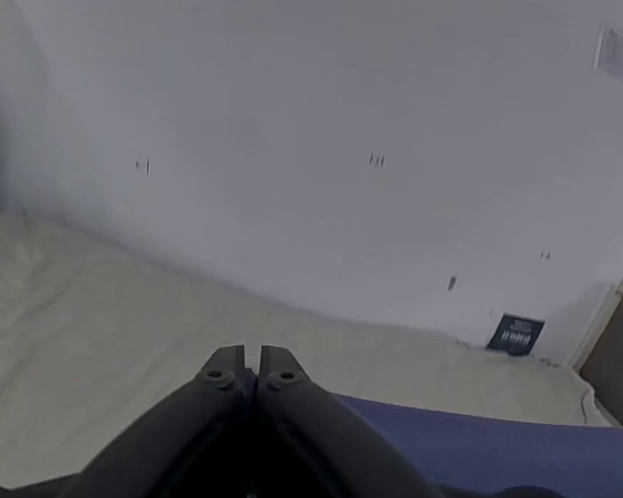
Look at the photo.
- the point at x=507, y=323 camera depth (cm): 122.6
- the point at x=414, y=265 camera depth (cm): 116.0
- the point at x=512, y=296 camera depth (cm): 119.0
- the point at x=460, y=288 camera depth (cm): 118.5
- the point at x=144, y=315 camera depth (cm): 90.6
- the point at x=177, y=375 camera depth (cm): 78.0
